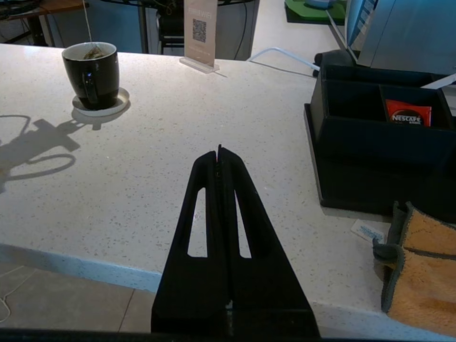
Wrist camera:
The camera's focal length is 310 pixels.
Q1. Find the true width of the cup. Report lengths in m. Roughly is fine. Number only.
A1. 0.08

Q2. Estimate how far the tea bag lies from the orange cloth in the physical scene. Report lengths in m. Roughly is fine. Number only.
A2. 0.55

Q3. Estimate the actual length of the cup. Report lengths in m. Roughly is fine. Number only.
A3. 0.12

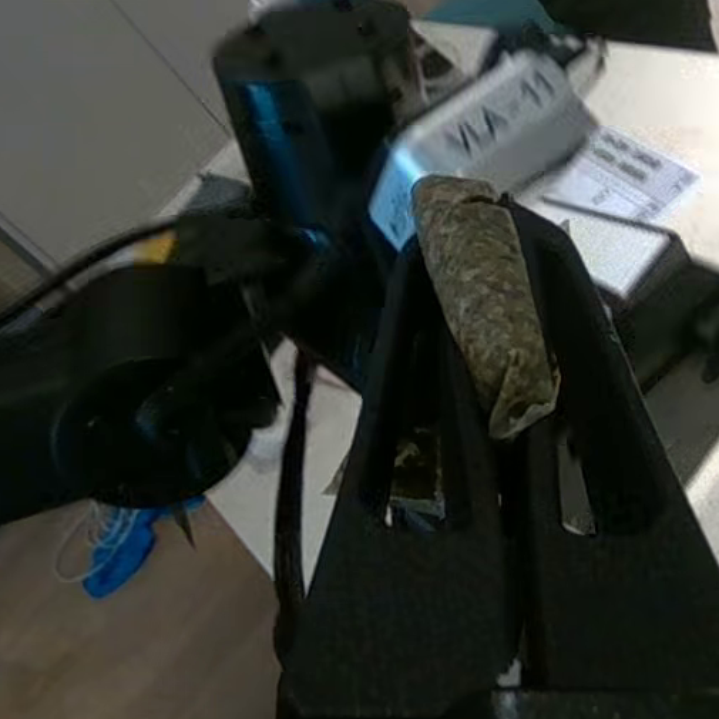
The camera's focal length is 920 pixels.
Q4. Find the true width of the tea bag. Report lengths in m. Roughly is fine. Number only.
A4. 0.01

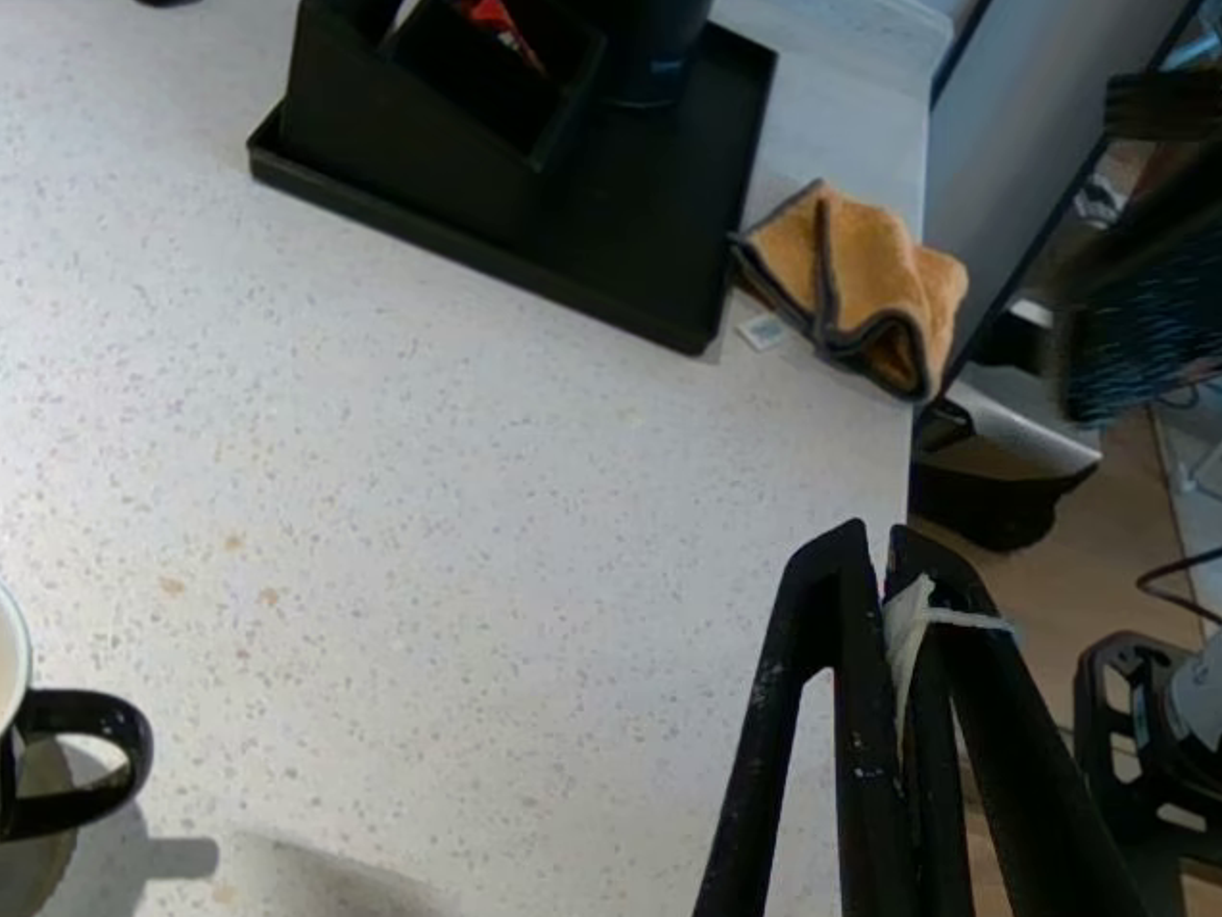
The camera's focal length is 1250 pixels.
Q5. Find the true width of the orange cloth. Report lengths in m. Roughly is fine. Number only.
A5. 0.14

